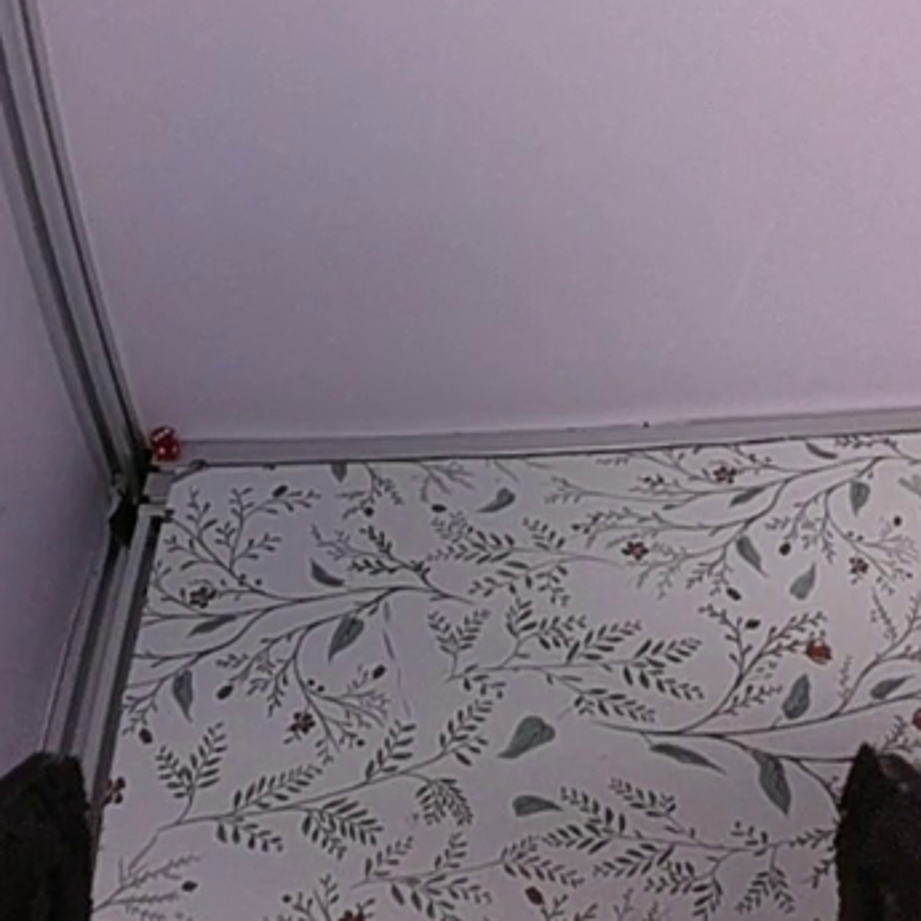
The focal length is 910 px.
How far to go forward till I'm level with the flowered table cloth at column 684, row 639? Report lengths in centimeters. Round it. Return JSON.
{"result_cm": 31}
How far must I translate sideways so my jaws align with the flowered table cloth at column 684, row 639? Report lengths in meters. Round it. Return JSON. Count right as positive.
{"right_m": 0.12}
